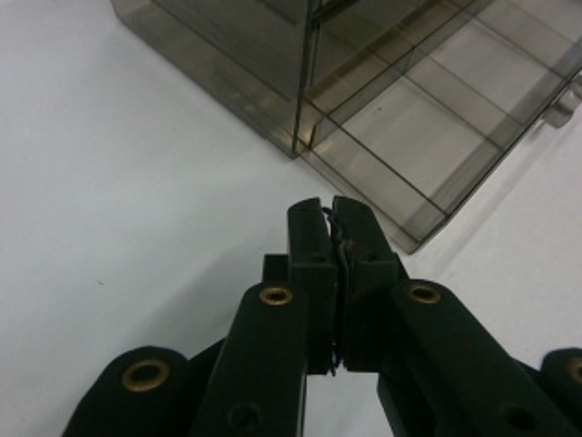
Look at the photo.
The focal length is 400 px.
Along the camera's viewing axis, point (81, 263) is 0.156 m out.
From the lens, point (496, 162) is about 0.187 m away.
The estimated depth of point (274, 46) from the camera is 0.140 m.
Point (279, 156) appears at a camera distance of 0.186 m.
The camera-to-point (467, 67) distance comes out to 0.220 m.
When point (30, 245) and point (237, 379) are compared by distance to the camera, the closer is point (237, 379).
